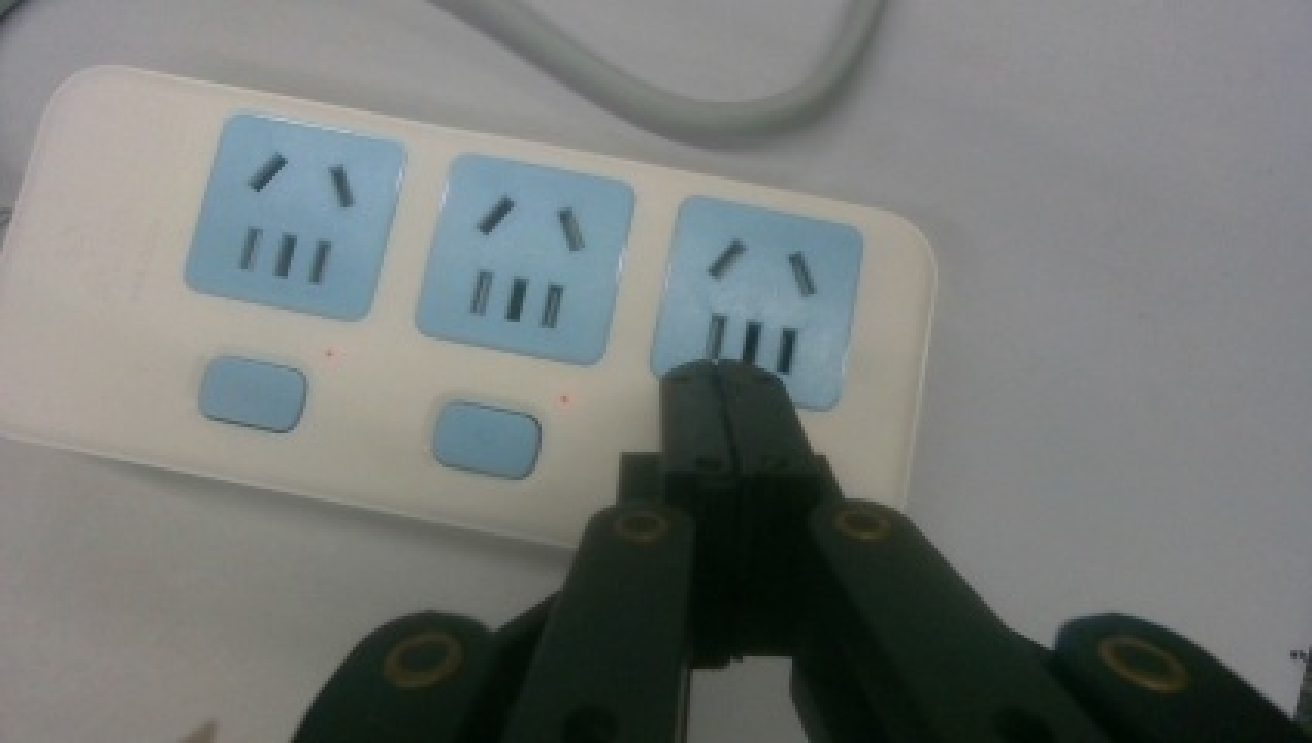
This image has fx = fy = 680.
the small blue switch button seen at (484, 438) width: 12mm
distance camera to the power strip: 117mm
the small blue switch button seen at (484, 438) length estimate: 17mm
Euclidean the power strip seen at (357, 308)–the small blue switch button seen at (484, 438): 32mm
